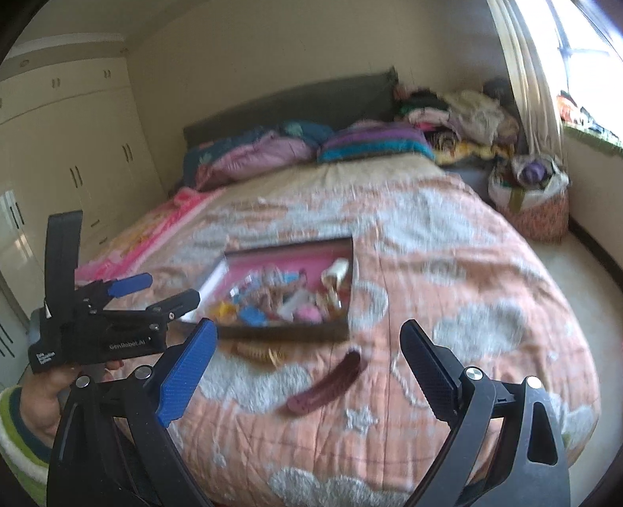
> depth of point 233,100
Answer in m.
2.046 metres.
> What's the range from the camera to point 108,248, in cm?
107.8 centimetres.
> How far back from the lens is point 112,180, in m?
1.893 metres.
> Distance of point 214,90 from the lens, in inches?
78.3 inches.
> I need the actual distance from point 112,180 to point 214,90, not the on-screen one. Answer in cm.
146.7 centimetres.
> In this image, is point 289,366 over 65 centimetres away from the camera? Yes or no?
No.
